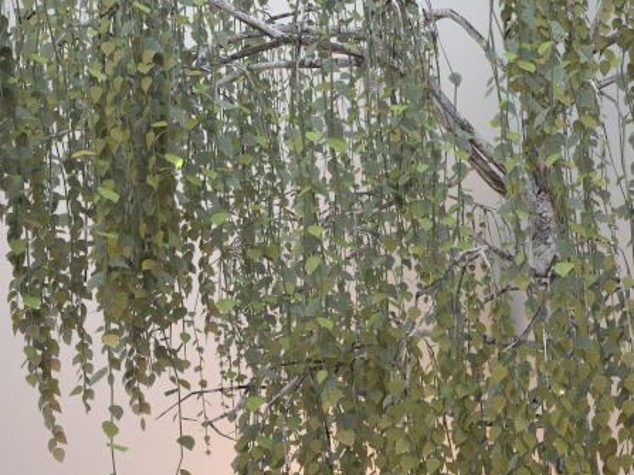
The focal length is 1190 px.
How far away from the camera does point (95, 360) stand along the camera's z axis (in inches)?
162

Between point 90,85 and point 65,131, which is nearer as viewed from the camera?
point 90,85

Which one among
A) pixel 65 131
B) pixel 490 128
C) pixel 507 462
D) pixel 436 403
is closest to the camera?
pixel 507 462

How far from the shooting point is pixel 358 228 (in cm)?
278

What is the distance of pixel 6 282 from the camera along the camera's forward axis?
4362 mm

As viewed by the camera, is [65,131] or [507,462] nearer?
[507,462]

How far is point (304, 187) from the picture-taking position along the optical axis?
187 centimetres

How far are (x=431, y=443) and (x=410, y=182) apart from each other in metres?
0.51

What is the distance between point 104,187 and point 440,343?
1.90 feet

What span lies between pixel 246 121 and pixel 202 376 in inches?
47.1

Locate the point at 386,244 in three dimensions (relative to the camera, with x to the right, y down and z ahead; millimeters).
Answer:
(93, 9, 1829)

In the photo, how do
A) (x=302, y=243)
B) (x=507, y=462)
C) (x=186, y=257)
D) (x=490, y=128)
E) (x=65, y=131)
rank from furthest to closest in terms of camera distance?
(x=490, y=128) → (x=186, y=257) → (x=65, y=131) → (x=302, y=243) → (x=507, y=462)

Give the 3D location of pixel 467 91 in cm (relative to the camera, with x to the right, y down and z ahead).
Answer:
(39, -41, 347)

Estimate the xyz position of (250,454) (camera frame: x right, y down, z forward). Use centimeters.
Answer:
(-10, 34, 200)

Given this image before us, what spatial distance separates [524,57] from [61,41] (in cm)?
106

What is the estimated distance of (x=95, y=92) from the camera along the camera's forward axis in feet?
6.63

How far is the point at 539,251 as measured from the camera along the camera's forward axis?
2.63 metres

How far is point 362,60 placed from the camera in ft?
8.32

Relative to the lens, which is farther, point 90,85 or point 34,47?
point 34,47

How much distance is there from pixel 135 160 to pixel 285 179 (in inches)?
10.0

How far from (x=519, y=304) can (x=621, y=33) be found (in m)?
1.48

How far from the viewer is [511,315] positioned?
10.9 ft

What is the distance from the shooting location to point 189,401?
12.8 ft
